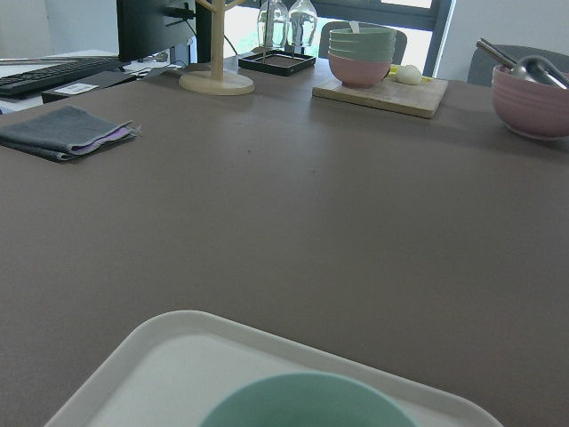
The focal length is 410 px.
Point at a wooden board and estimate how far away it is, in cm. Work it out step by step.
Location: (420, 100)
Edges: (312, 92), (440, 99)
Span in pixels = √((440 − 312)² + (99 − 92)²) = 128 px
True span ≈ 25.8 cm
Depth = focal length × true span ÷ span in pixels = 410 × 25.8 ÷ 128 = 82.6 cm
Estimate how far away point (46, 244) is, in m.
0.332
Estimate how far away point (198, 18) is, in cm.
104.9
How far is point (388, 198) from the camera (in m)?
0.460
